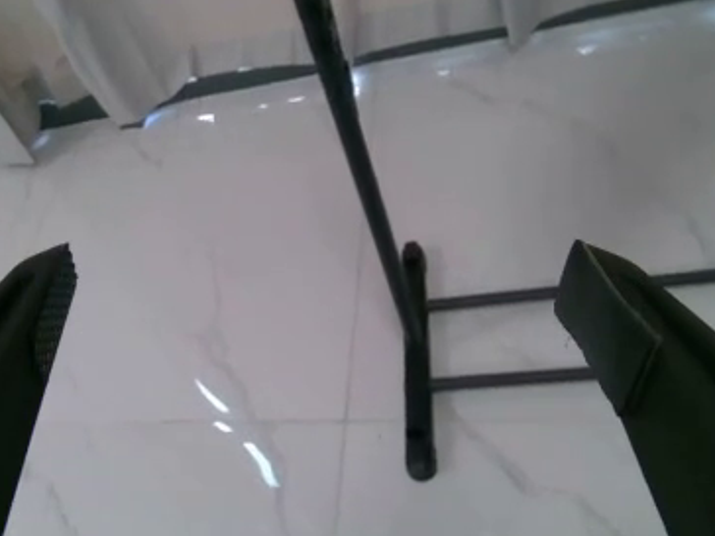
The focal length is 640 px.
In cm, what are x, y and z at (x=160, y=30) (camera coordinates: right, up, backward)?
(-46.0, 55.5, -145.0)

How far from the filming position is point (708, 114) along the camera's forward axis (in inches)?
46.56

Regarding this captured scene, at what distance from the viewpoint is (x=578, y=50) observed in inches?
53.69

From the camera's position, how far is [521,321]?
0.999 meters

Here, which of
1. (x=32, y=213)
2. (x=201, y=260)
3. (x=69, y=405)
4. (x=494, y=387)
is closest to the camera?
(x=494, y=387)

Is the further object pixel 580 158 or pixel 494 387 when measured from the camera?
pixel 580 158

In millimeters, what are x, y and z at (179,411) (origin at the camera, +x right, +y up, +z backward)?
(-289, -233, -1009)

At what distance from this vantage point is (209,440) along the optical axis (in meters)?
0.964

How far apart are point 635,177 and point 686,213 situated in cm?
10.5

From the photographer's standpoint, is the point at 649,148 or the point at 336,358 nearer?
the point at 336,358

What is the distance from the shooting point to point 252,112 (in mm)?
1489

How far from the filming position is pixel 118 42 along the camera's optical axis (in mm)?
1409

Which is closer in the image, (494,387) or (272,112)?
(494,387)

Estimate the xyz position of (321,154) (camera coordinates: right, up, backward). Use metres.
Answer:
(-0.080, 0.237, -1.344)

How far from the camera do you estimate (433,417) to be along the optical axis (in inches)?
36.31

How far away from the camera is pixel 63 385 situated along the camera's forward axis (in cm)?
107.9

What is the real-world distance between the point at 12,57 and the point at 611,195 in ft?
4.578

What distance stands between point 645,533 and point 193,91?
1.311m

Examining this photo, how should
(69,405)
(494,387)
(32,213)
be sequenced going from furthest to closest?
(32,213), (69,405), (494,387)

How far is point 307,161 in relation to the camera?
1.334 meters

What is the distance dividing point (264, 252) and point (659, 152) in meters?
0.696

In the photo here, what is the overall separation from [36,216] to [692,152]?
1.335m

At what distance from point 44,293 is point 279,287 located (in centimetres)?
94.0
